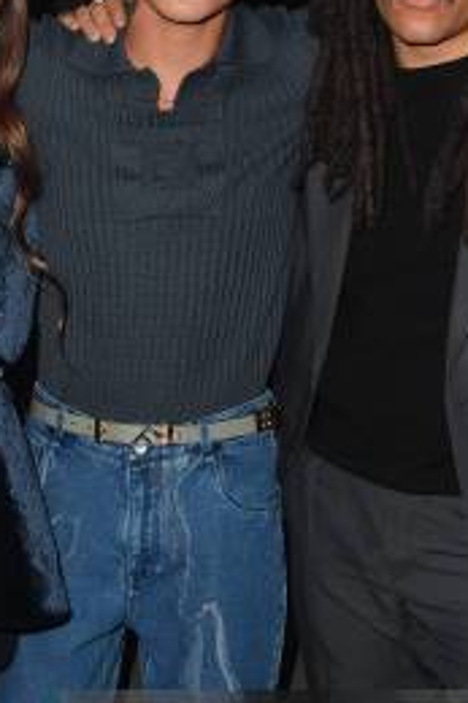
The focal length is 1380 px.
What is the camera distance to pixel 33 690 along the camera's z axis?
183 cm

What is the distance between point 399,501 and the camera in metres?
1.70

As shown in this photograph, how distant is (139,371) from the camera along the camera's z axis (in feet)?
5.72

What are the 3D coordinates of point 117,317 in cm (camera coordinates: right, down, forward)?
(-15, -4, 174)

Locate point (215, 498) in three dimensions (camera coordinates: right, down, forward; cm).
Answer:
(-2, 19, 175)

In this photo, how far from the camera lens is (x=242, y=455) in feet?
5.83

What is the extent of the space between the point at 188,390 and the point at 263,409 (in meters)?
0.12

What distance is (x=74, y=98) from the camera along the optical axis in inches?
68.8

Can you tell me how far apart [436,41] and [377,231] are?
23 centimetres

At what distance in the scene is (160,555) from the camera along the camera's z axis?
1.76 metres

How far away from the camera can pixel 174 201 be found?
172cm

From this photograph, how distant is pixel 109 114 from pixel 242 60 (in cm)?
19

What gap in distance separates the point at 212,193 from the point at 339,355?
10.1 inches

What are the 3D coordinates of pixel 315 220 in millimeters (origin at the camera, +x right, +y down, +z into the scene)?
(101, -162, 1749)

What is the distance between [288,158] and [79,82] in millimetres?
278

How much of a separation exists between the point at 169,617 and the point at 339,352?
0.41 metres

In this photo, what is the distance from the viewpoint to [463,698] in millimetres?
1696

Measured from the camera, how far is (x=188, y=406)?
1758 millimetres
